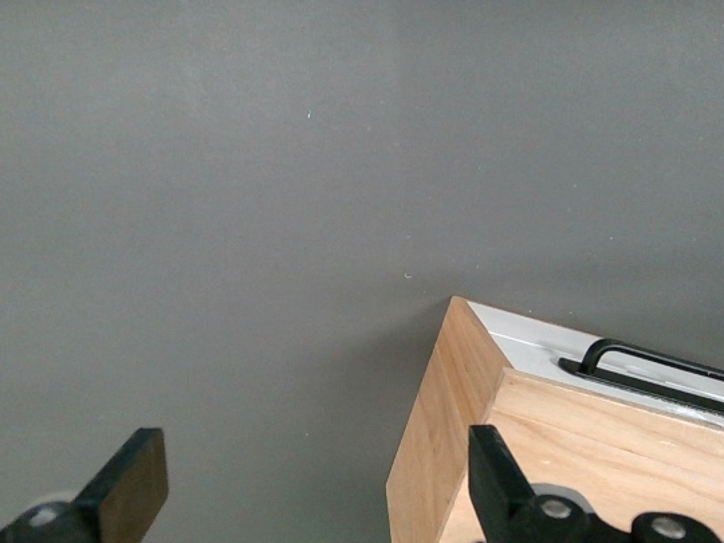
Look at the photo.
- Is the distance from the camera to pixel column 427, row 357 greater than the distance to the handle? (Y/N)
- Y
